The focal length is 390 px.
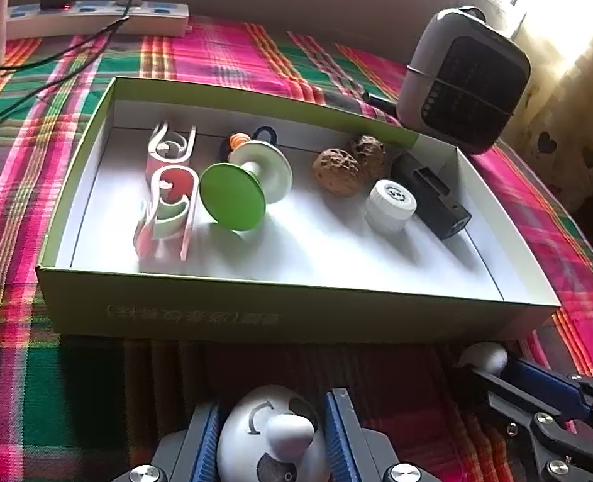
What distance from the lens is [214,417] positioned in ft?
0.323

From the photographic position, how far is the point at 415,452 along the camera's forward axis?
132 millimetres

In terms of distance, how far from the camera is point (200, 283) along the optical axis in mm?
110

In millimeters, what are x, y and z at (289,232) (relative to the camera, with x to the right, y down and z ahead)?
(-3, -4, 192)

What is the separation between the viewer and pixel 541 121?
2.271 ft

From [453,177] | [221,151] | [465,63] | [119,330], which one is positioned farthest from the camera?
[465,63]

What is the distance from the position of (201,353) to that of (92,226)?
7.7cm

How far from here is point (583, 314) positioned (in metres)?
0.258

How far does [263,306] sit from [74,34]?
38.4 centimetres

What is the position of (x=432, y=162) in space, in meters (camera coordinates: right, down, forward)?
(0.103, -0.062, 0.279)

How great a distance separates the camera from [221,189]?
0.167 m

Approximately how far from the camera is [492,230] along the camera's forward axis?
0.234m

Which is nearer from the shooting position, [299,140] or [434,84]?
[299,140]

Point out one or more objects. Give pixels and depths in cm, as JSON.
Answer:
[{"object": "shallow green-walled box", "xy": [292, 308], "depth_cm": 12.8}, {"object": "white cap", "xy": [390, 204], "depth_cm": 21.0}, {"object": "black block", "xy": [434, 195], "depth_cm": 23.5}, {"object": "white egg-shaped toy", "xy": [273, 459], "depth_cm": 9.5}]

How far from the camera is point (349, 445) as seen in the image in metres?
0.084

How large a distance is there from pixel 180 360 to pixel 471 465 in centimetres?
12.9

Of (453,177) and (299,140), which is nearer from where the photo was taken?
(299,140)

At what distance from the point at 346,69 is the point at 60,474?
481 millimetres
